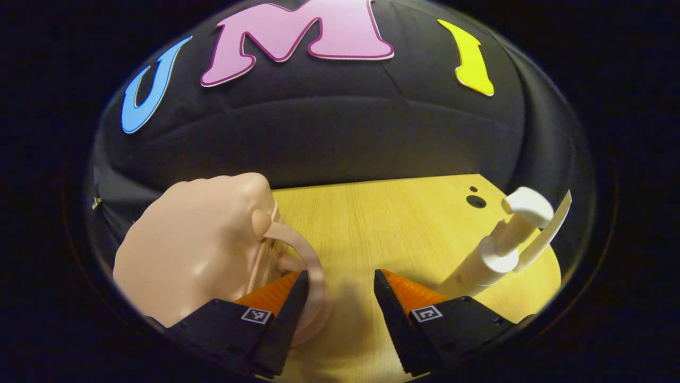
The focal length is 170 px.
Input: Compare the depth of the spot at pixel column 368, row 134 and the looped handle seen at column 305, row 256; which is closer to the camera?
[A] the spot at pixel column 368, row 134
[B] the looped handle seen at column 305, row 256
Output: [B] the looped handle seen at column 305, row 256
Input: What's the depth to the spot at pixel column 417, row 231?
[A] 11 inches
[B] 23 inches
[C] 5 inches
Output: [A] 11 inches
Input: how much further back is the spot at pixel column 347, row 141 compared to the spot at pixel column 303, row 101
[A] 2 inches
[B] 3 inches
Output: [B] 3 inches
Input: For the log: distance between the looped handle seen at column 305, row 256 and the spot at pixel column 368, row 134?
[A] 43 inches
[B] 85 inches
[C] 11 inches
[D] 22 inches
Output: [C] 11 inches
